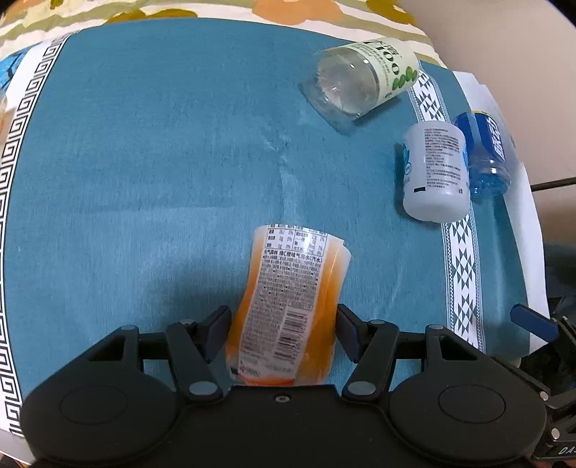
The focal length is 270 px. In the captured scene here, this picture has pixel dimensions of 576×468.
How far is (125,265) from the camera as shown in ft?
0.51

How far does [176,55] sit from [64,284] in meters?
0.21

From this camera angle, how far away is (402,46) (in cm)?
17.6

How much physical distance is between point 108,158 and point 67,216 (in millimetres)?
52

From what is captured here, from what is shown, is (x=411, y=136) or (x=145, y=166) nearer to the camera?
(x=145, y=166)

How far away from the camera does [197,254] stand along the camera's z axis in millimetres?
169

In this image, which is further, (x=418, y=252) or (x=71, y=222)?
(x=418, y=252)

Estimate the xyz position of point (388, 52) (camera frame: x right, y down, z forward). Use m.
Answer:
(0.088, -0.165, 0.166)

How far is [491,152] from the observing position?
7.87 inches

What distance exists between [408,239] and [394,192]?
0.04m

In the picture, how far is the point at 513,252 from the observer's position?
0.802 ft

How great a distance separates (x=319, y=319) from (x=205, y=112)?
0.551ft

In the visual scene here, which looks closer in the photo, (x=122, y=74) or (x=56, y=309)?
(x=56, y=309)

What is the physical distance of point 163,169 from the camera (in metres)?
0.17

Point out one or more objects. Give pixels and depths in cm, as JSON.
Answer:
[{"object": "teal cloth", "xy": [162, 162], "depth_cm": 16.8}, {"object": "orange cup", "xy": [288, 306], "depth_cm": 12.3}]

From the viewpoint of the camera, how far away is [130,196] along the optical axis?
6.28 inches

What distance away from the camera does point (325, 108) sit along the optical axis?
20.8cm

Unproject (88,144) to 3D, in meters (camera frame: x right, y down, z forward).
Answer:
(-0.146, -0.079, 0.152)
